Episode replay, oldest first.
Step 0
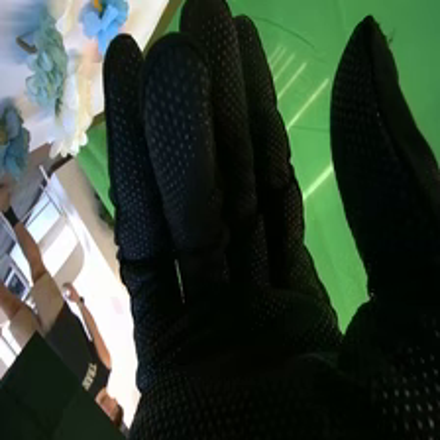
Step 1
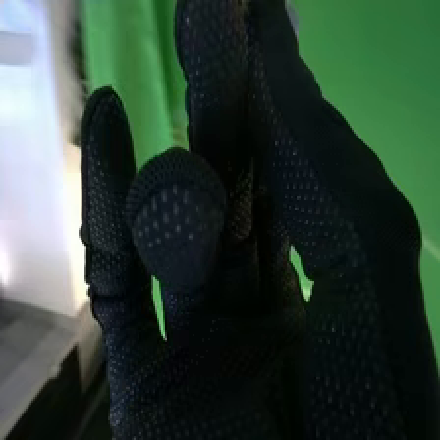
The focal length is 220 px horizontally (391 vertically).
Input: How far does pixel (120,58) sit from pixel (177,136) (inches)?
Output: 8.7 inches
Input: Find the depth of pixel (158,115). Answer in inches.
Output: 29.0 inches
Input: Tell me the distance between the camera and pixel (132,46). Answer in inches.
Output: 27.2 inches
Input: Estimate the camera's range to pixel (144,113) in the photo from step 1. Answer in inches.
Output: 29.1 inches
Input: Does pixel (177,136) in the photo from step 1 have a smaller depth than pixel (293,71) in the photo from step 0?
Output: no
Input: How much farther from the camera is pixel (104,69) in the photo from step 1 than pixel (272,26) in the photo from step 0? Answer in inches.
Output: 6.3 inches
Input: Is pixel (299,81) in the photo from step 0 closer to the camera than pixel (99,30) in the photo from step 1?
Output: yes
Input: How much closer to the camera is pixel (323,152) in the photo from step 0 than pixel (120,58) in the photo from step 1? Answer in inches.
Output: 3.7 inches
